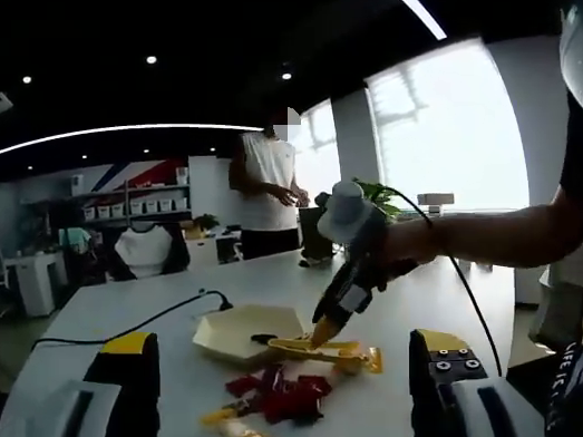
distance from camera to the tray near (229, 334)? Use a full sentence.
From where the picture was taken, the tray near (229, 334) is about 1.3 ft away.
How far into the scene is the point at (426, 178), counting from the camera? Use a full sentence.
The distance from the camera to the point at (426, 178) is 7.1 ft.
Work out how far the potted plant near (388, 203) is from the camera's viewpoint. Use a full sentence.
The camera is separated from the potted plant near (388, 203) by 3.3 ft.
At what distance from the camera does the point at (345, 110) appear? Use a full sentence.
Seen from the camera, the point at (345, 110) lies at a depth of 9.5 ft.
In this picture, how far from the camera is the point at (86, 220)? Use a full sentence.
Relative to the camera, the point at (86, 220) sits at a depth of 11.1 ft.
